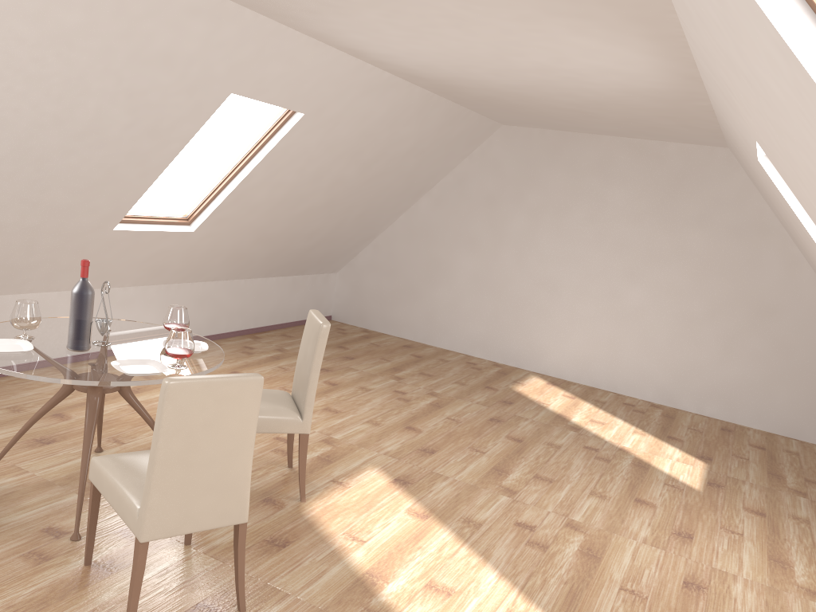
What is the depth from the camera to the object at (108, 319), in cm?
349.2
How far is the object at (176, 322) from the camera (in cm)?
381.3
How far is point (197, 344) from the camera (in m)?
3.667
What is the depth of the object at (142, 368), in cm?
320.1
